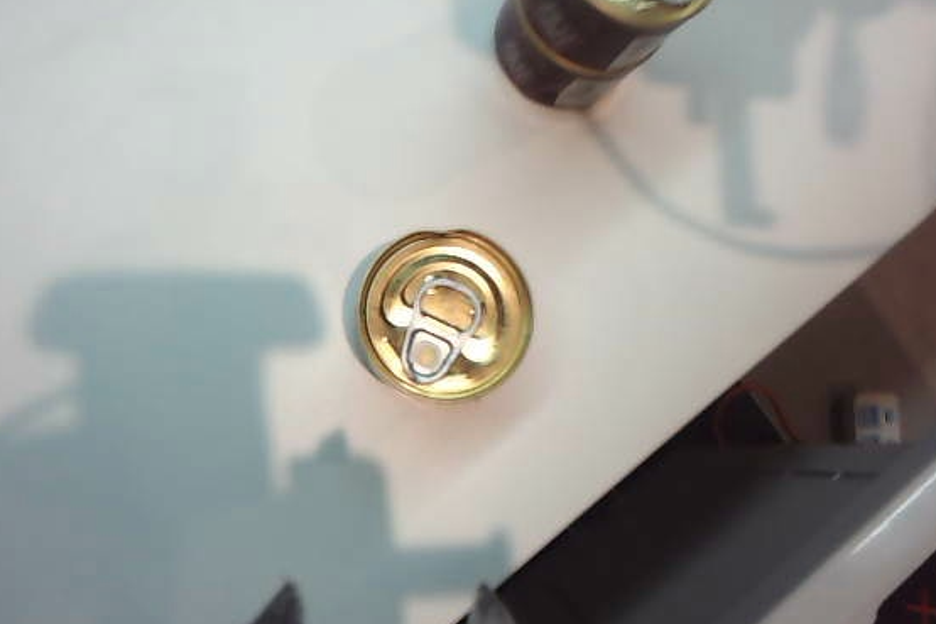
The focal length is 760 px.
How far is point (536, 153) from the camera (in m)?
0.281
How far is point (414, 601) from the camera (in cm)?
25.6
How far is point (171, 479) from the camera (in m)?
0.246
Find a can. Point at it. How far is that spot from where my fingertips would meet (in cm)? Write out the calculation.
Where the fingertips would meet: at (387, 614), depth ≈ 9.5 cm
Can: at (445, 313), depth ≈ 23.4 cm
Ahead = object depth - fingertip depth = 23.4 - 9.5 = 13.9 cm
Right of the fingertips ≈ 0.4 cm
Down from the fingertips ≈ -3.6 cm
Total distance = √(ahead² + right² + down²) = √(13.9² + 0.4² + (-3.6)²) = 14.4 cm
